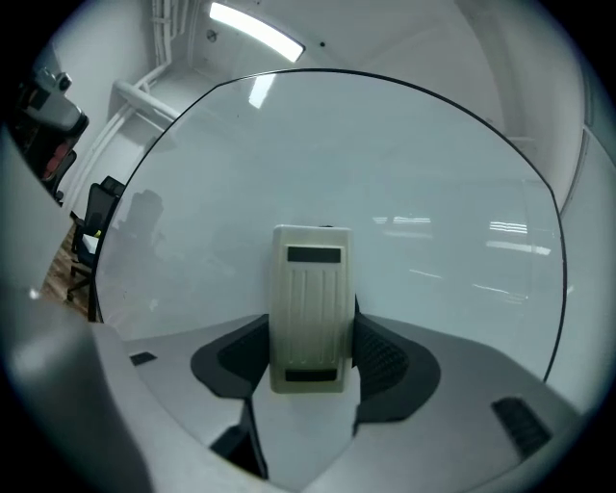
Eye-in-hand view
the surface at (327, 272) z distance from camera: 9.1 cm.
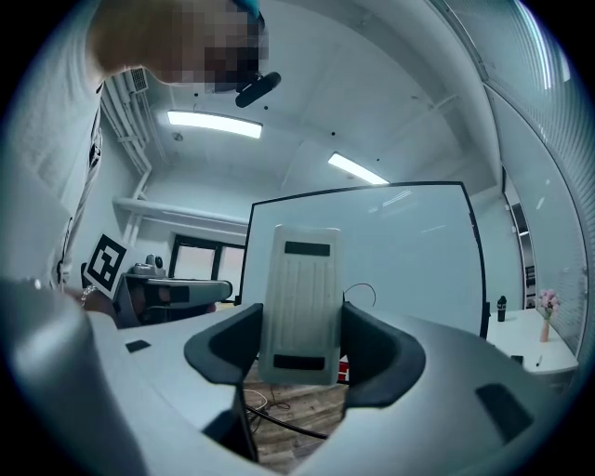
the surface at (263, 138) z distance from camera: 189.5 cm.
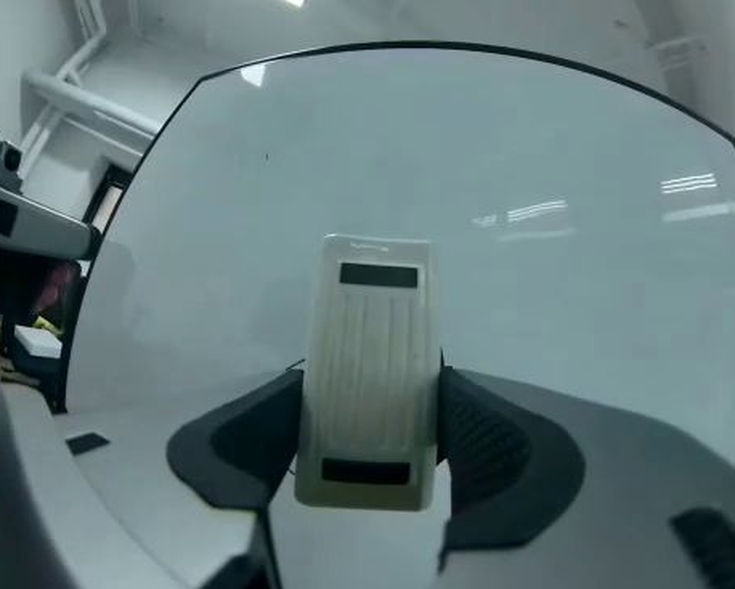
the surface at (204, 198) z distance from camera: 28.8 cm.
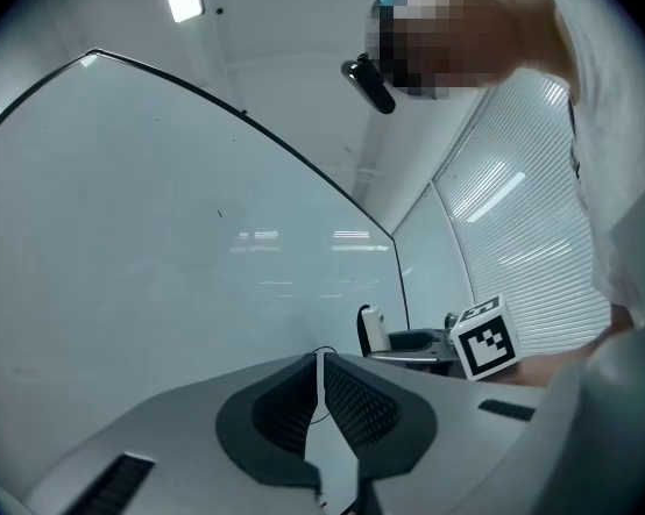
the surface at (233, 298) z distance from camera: 21.1 cm.
